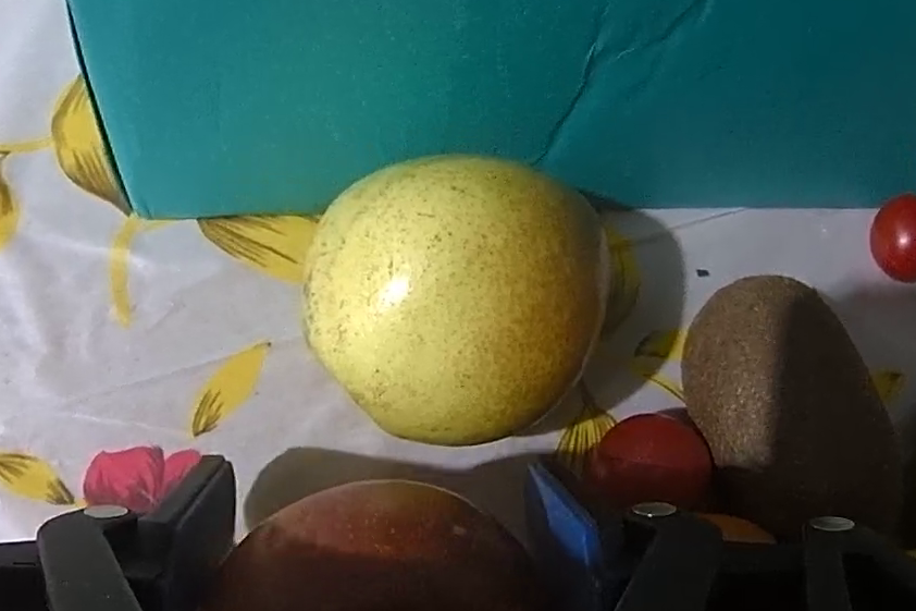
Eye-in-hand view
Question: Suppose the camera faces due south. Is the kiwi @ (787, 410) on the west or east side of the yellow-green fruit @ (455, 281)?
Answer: West.

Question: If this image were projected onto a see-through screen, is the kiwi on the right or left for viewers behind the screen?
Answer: Left.

